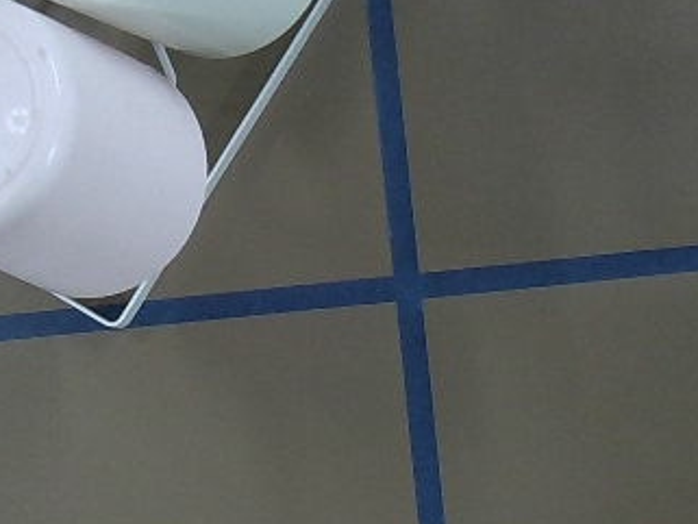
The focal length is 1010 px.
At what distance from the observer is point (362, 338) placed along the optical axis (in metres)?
0.388

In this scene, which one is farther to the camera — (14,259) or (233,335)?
(233,335)

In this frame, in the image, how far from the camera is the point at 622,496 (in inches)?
15.03

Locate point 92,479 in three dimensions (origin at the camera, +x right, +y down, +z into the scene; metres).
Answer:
(-0.099, 0.084, 0.380)

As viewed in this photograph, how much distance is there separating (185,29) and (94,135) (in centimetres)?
5.4

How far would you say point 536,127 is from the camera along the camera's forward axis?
0.398m

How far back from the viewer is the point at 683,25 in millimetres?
403

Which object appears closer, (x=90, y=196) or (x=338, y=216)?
(x=90, y=196)

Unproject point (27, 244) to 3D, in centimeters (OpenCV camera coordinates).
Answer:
(-8.0, -0.4, 24.8)

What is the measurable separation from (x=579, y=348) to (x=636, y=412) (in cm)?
3.2

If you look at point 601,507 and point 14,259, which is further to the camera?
point 601,507

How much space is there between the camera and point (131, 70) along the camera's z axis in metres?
0.272

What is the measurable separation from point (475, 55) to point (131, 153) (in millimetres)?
182

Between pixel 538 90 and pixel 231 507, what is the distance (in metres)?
0.199

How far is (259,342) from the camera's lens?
0.387 m

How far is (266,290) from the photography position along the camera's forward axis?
0.389 metres

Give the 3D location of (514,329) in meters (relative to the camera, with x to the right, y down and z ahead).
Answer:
(0.063, 0.026, 0.389)

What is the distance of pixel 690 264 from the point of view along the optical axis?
1.287 feet

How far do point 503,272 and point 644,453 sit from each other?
0.283ft

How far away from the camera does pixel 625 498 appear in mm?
382

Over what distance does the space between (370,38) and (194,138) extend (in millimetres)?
126
